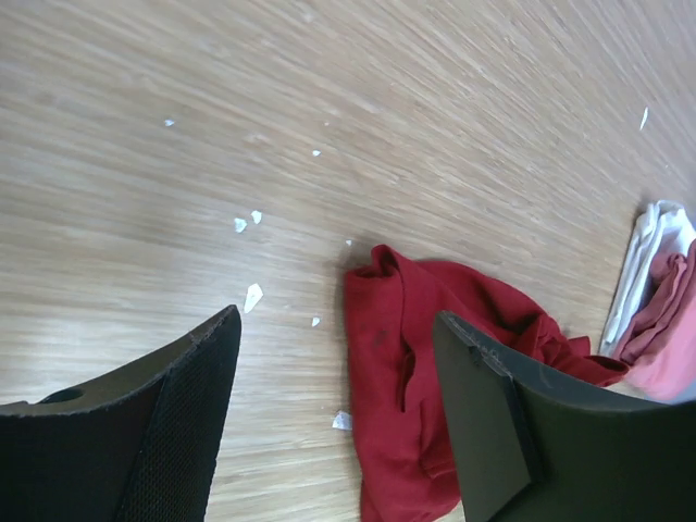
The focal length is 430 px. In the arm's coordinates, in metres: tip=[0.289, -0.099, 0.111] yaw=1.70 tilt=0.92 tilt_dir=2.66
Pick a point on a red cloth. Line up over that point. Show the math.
Red cloth: at (395, 296)
Going straight down, the gripper lands at: (228, 273)
Gap right in the picture: about 0.090 m
Gap up in the picture: about -0.020 m
Picture right, in the arm's axes = (cos(yaw), sin(yaw)) = (cos(1.70), sin(1.70)) = (-0.129, 0.992)
Picture up, in the arm's axes = (-sin(yaw), cos(yaw)) = (-0.992, -0.129)
Move = gap right * picture right + gap up * picture up = 0.090 * (-0.129, 0.992) + (-0.020) * (-0.992, -0.129) = (0.008, 0.092) m
New position = tip + move = (0.289, -0.099) + (0.008, 0.092) = (0.297, -0.007) m
Distance to move = sqrt(0.008^2 + 0.092^2) = 0.092 m
Lined up already (within 0.02 m)? 0.092 >= 0.02, so no
